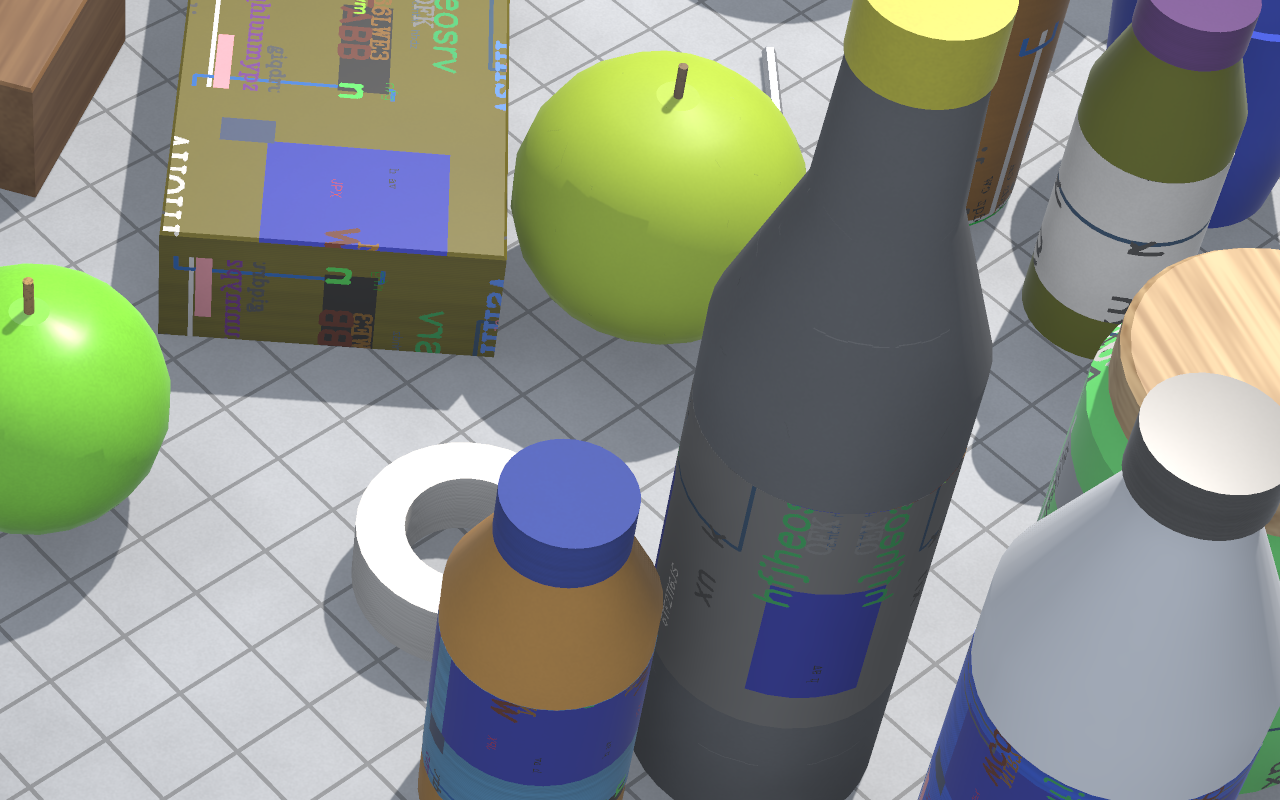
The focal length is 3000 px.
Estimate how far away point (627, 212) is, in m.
0.754
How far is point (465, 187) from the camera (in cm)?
78.2
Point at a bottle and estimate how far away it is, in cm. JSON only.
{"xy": [828, 426], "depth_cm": 60.2}
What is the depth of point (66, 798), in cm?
68.6
